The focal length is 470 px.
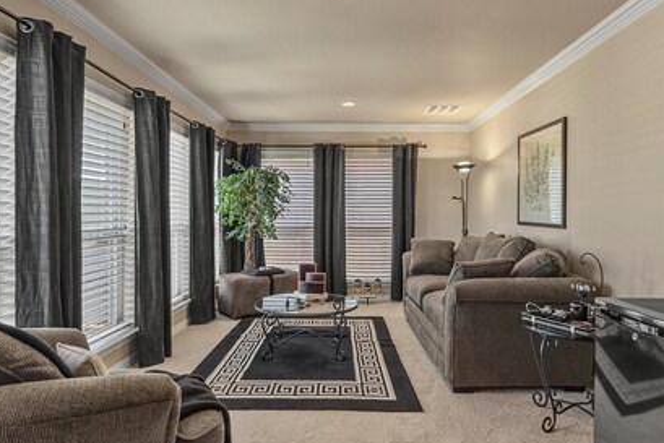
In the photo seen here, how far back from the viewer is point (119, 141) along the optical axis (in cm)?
379

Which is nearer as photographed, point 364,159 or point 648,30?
point 648,30

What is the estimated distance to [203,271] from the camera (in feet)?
17.7

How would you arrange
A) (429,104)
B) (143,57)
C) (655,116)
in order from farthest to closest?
1. (429,104)
2. (143,57)
3. (655,116)

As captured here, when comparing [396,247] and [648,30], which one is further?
[396,247]

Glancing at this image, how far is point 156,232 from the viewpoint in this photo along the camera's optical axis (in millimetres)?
3993

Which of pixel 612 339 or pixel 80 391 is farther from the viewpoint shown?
pixel 612 339

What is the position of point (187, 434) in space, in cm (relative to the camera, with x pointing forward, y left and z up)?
(158, 47, -70)

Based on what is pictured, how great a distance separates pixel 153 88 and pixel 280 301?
7.29 feet

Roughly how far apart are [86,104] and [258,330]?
9.01 feet

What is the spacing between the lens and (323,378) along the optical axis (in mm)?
3517

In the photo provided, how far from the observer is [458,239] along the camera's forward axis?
22.1ft

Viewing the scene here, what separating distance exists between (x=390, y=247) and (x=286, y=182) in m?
1.75

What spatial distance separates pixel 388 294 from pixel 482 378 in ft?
11.7

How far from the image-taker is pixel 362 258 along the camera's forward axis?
22.5 ft

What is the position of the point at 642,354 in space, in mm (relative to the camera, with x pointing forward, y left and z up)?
(1797, -1196, -512)

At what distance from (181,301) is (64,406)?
4.06m

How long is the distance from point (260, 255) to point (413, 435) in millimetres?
4333

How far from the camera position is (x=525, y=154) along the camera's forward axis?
463 centimetres

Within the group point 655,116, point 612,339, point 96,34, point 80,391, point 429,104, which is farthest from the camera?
point 429,104

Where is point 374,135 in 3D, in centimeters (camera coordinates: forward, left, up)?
(681, -62, 124)

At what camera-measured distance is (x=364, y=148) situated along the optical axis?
6.74 m

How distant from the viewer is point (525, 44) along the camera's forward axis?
3.51 meters
